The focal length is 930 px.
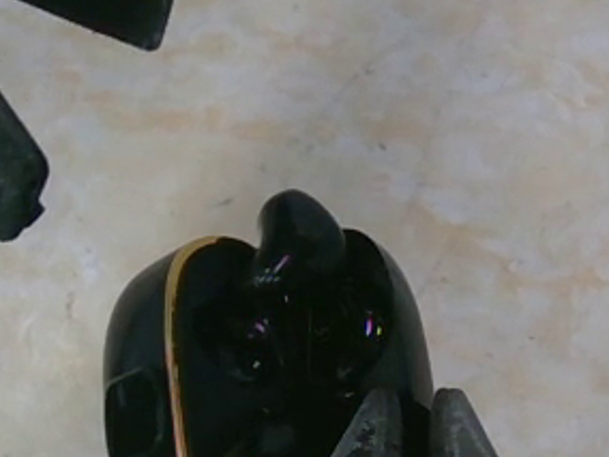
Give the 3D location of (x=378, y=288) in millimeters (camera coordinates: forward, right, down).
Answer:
(150, 12, 10)

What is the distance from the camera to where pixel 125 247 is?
376 millimetres

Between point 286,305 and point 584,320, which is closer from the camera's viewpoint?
point 286,305

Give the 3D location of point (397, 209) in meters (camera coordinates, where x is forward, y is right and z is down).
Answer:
(0.359, 0.037, -0.007)

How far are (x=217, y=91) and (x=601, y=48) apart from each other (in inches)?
6.09

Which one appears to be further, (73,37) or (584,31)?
(73,37)

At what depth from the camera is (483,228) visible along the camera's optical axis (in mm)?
350

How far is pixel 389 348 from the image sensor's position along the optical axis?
0.146m

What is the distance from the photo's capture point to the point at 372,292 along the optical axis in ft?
0.492

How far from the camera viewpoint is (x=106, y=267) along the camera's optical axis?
1.232 feet

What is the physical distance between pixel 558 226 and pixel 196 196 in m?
0.142

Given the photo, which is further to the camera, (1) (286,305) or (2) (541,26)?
(2) (541,26)

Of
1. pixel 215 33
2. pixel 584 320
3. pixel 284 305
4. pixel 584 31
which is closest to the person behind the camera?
pixel 284 305

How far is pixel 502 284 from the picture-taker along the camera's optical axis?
342 millimetres

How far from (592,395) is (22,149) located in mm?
262

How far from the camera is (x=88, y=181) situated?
0.387 meters

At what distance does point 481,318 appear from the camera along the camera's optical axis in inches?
13.41

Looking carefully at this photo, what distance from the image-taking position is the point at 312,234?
0.152 metres

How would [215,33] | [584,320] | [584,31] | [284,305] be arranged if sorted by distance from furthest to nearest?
[215,33] > [584,31] > [584,320] > [284,305]

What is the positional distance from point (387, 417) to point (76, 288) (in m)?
0.269

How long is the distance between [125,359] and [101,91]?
263 mm

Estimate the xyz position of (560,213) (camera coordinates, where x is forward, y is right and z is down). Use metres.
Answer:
(0.345, 0.098, -0.006)

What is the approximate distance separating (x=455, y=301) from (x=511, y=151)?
63mm
